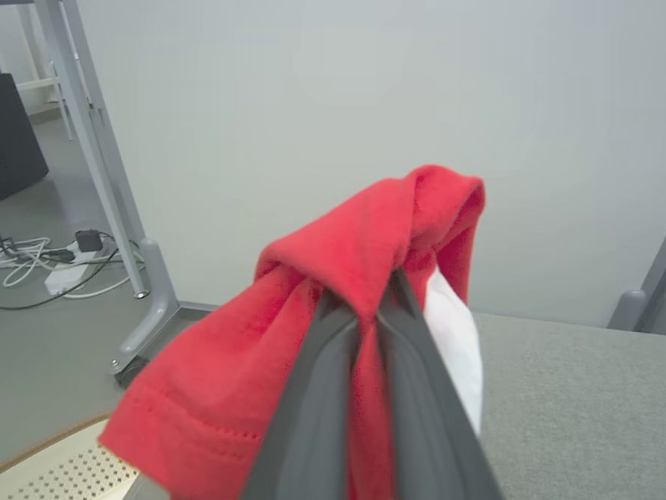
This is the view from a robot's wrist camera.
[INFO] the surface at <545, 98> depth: 482 millimeters
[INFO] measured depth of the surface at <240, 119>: 636 millimeters
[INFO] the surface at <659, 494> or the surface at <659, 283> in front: the surface at <659, 494>
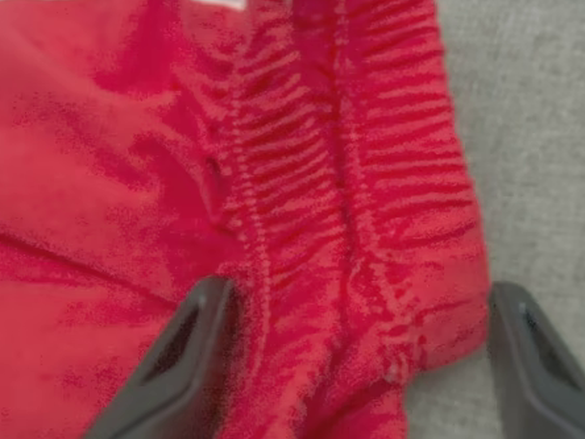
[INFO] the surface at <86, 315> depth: 109 millimeters
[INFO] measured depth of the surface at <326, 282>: 94 millimeters
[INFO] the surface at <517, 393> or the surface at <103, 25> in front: the surface at <517, 393>
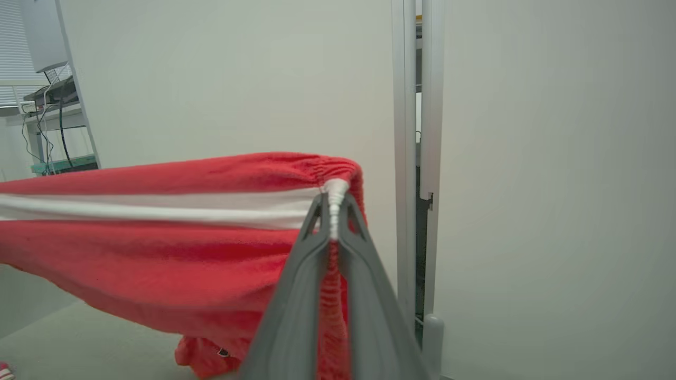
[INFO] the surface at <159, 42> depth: 585 millimeters
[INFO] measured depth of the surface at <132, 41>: 614 millimeters
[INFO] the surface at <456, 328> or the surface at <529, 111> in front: the surface at <529, 111>
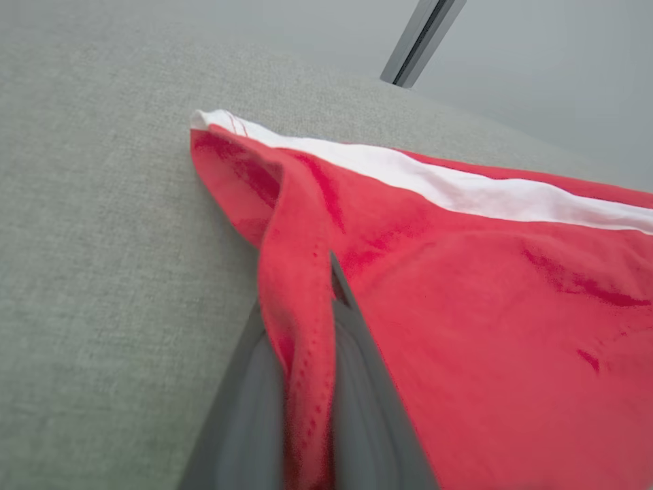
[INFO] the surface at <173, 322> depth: 118 millimeters
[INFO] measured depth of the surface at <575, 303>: 181 millimeters
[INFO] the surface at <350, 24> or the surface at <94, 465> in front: the surface at <94, 465>
